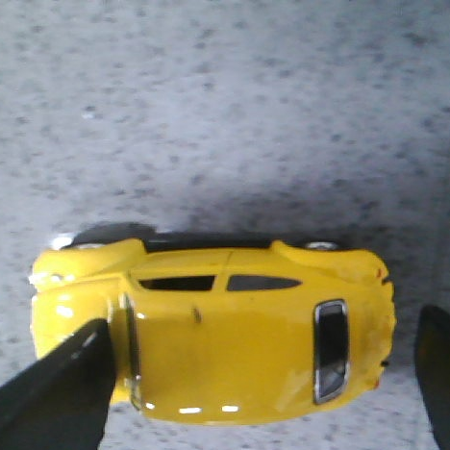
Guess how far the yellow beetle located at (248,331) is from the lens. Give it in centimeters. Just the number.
11
